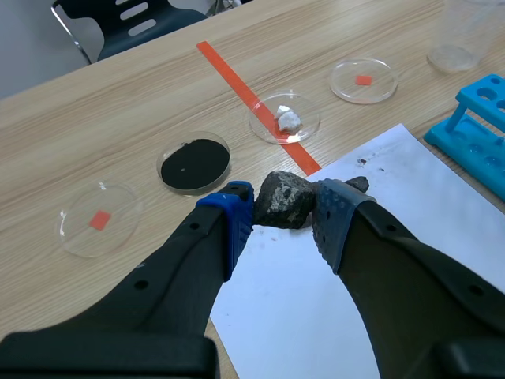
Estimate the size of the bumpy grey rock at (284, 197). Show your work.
Physical size ≈ 2.3 cm
Endpoints: (280, 228), (288, 173)
Size in pixels = √((288 − 280)² + (228 − 173)²) = 56 px
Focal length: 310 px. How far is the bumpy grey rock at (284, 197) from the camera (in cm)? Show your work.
Depth = focal length × physical size ÷ size in pixels = 310 × 2.3 ÷ 56 = 12.7 cm
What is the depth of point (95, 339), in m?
0.05
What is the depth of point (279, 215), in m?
0.13
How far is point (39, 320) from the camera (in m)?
0.29
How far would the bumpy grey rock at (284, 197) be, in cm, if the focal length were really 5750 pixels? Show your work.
Depth = focal length × physical size ÷ size in pixels = 5750 × 2.3 ÷ 56 = 236.2 cm
